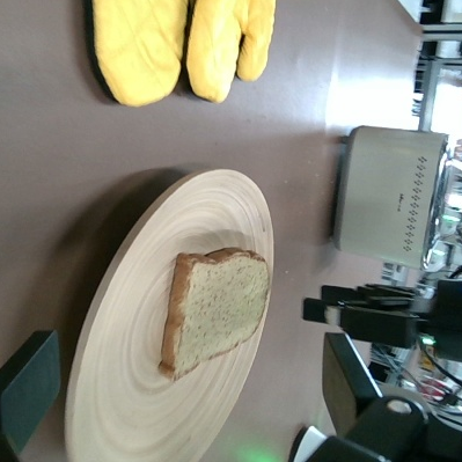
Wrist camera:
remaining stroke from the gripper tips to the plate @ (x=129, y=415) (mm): 197
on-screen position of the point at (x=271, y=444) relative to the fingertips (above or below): below
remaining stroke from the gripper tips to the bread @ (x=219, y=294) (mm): 281
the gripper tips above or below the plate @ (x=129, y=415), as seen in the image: above
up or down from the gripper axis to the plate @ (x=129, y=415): down
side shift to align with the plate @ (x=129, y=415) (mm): left 65
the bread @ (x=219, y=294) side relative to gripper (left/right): right
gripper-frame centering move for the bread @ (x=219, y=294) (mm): right 10, down 68
